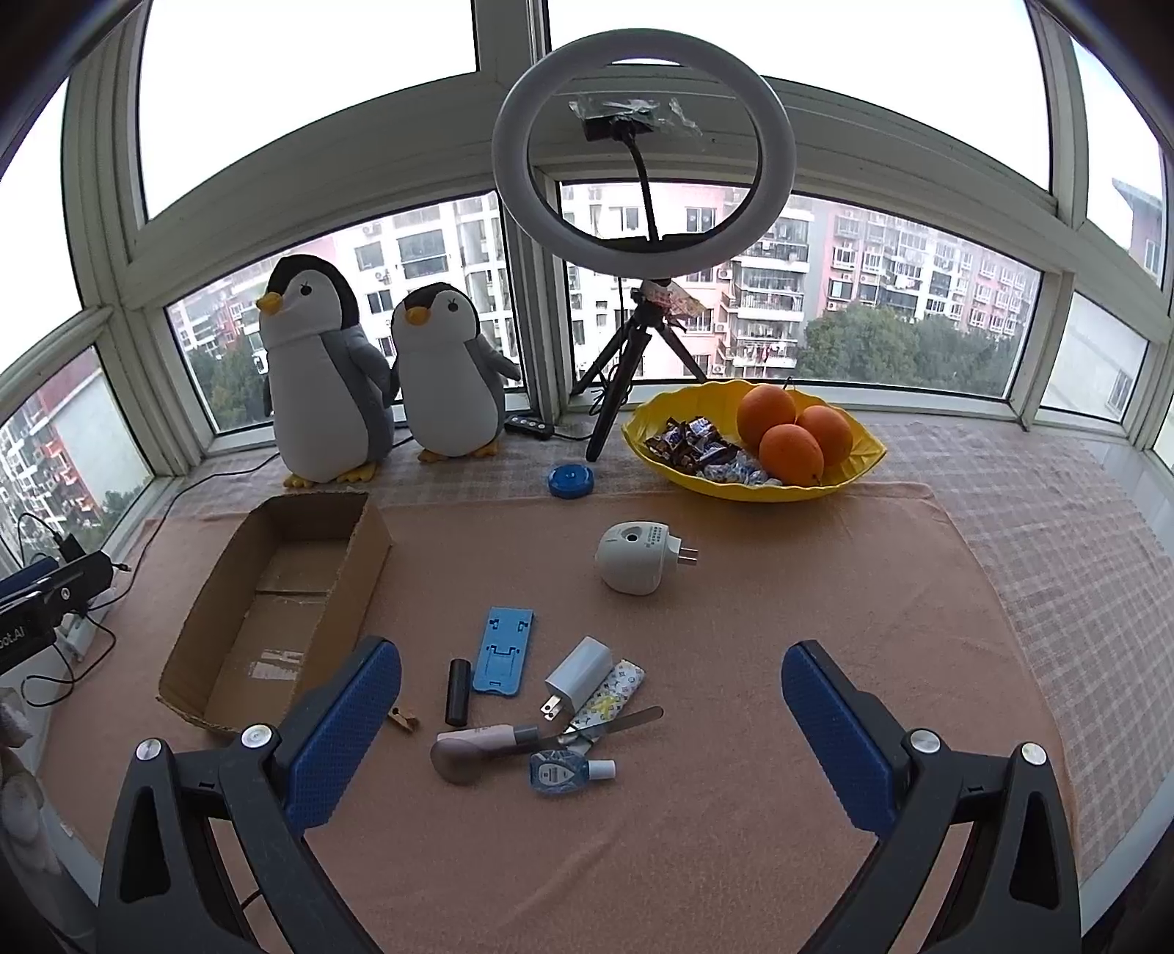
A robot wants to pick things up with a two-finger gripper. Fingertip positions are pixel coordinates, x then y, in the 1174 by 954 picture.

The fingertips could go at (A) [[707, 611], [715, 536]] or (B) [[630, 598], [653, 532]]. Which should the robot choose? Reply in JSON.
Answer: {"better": "B", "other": "misses"}

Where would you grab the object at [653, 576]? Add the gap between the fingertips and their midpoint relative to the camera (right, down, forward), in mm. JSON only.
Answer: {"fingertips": [[592, 561], [699, 574]], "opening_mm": 90, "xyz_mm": [46, 47, 373]}

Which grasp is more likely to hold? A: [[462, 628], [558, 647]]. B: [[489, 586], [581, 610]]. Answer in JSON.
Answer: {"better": "A", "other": "misses"}

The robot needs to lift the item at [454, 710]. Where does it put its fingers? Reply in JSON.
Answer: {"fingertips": [[473, 640], [539, 655]]}

